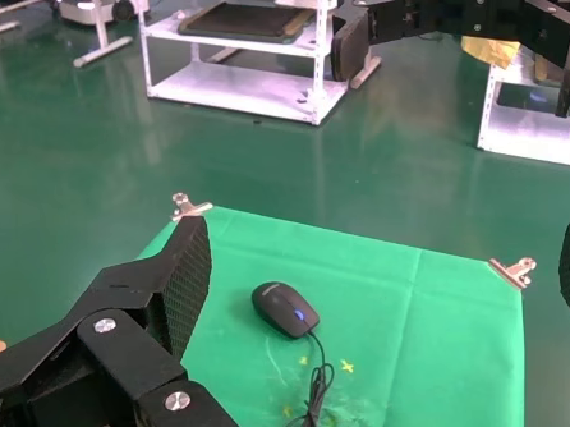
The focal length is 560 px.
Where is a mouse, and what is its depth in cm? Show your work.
Pixel: (280, 303)
Edges: (269, 323), (298, 294)
Size in pixels = √((298 - 269)² + (323 - 294)²) = 41 px
Actual size ≈ 5.2 cm
Distance = focal length × actual size / size in pixels = 560 × 5.2 / 41 = 71.0 cm
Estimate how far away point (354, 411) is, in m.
0.636
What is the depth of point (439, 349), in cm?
72.0
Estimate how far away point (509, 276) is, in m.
0.845
